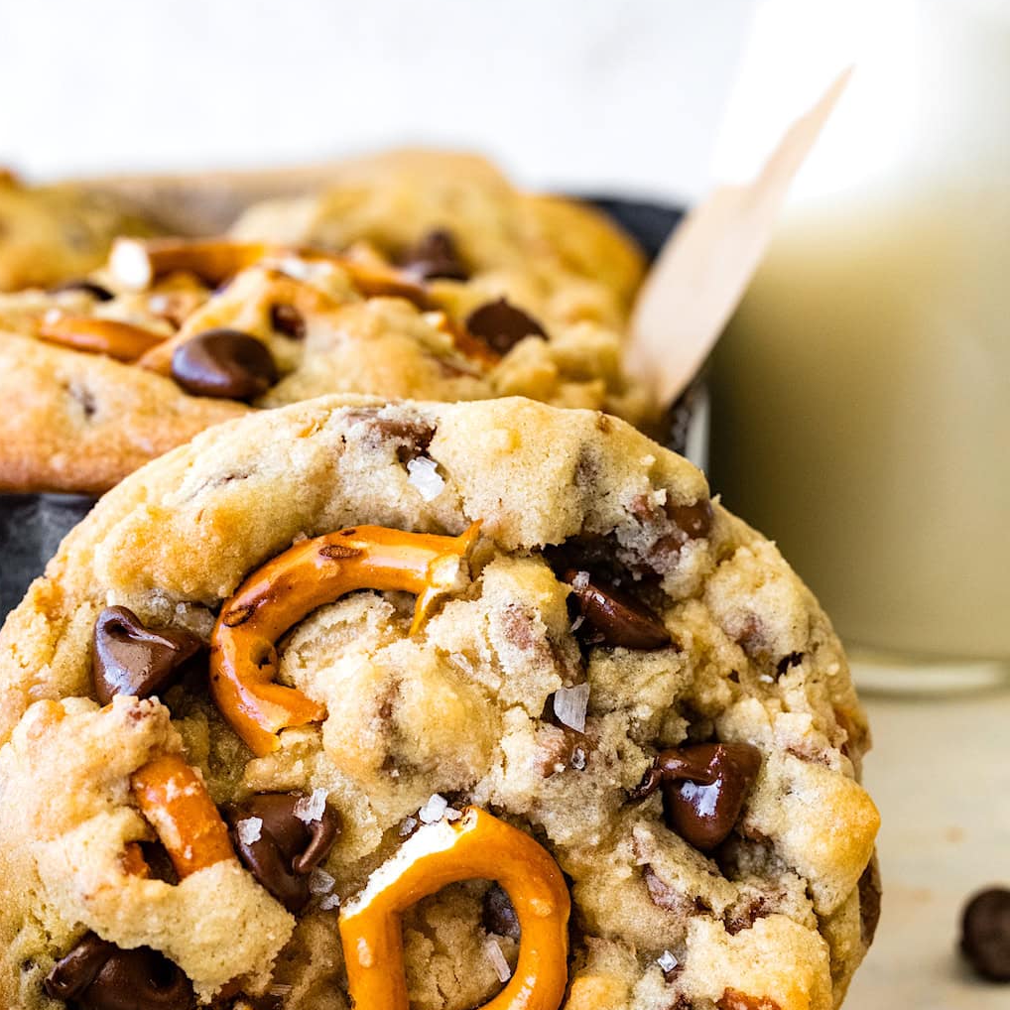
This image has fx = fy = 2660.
Operator: Please tell me whether the chocolate chip near [120, 986] or the milk in glass bottle near [879, 209] is farther from the camera.
Robot: I'd go with the milk in glass bottle.
Operator: Under 100 mm from the camera, the pretzel piece near [382, 992]? Yes or no?
Robot: No
Operator: I need to know which of the chocolate chip cookie near [419, 860] and the surface at [995, 631] is farther from the camera.
Robot: It's the surface at [995, 631].
Operator: is the surface at [483, 709] nearer to camera compared to the surface at [859, 230]
Yes or no?
Robot: Yes
Operator: Estimate the camera's range to the surface at [1005, 150].
Robot: I'd estimate 375 mm.
Operator: How far from the pretzel piece near [382, 992] is the chocolate chip near [120, 986]?
Robot: Roughly 25 mm.
